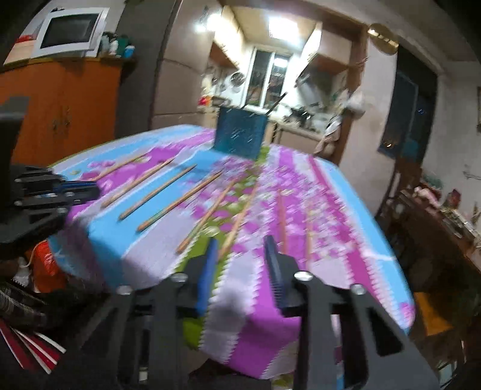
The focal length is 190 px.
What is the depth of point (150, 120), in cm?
94.4
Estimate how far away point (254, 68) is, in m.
3.107
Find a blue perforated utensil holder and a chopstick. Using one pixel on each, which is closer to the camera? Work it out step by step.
Blue perforated utensil holder: at (239, 133), depth ~ 50.5 cm
Chopstick: at (152, 220), depth ~ 21.9 cm
Comparison: 21.9 < 50.5
Closer to the camera: chopstick
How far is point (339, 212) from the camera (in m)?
0.356
